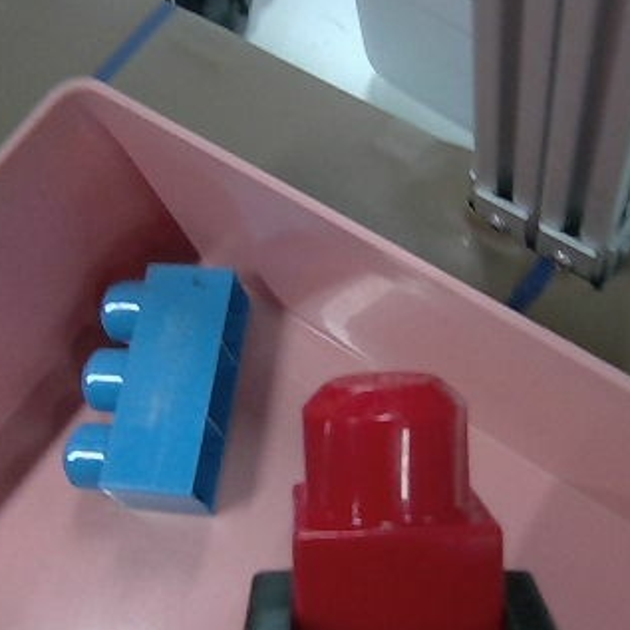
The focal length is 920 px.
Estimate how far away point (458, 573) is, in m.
0.129
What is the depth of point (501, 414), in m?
0.339
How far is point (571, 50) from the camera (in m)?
0.284
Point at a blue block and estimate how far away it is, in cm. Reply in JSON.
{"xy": [157, 396], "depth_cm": 36.0}
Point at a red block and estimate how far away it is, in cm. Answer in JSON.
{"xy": [398, 597], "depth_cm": 12.9}
